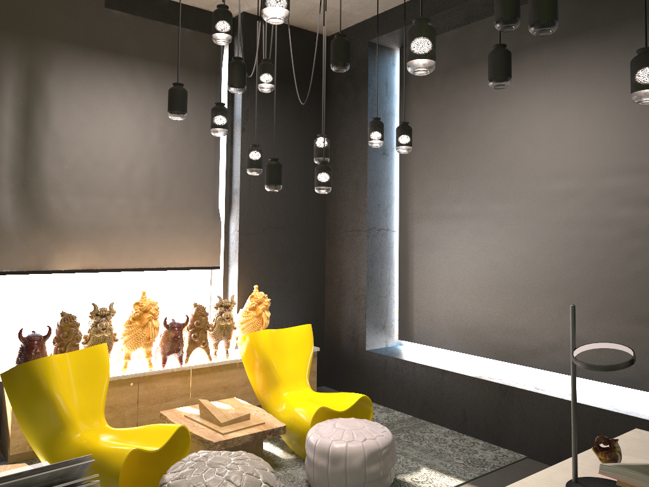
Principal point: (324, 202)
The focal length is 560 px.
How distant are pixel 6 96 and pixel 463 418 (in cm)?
462

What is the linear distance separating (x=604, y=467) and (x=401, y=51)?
198 inches

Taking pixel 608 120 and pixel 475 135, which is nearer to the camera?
pixel 608 120

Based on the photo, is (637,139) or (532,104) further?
(532,104)

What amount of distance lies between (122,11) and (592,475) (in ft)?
16.7

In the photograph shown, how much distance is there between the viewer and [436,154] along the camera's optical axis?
222 inches

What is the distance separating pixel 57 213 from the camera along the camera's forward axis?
15.6 ft

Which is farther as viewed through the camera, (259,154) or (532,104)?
(532,104)

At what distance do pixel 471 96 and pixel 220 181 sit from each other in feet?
8.76

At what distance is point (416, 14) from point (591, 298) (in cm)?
298

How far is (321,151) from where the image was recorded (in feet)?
14.2

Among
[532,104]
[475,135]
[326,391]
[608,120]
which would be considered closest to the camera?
[608,120]

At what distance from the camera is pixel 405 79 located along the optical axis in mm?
6018

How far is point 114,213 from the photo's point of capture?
5076mm

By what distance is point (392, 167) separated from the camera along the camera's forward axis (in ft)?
19.8

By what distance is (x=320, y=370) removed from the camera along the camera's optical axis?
20.2 ft

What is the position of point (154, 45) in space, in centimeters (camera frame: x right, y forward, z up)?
(-163, 538, 151)

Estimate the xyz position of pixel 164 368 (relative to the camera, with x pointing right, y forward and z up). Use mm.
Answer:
(-1337, 4683, -1380)

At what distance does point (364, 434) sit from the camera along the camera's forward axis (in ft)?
11.8

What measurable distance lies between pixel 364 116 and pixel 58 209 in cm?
305

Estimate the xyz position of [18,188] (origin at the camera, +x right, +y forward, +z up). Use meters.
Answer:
(-2.52, 4.62, 0.12)

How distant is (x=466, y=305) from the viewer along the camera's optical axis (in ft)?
17.2

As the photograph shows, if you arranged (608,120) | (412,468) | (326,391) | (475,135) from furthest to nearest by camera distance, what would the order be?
(326,391), (475,135), (608,120), (412,468)
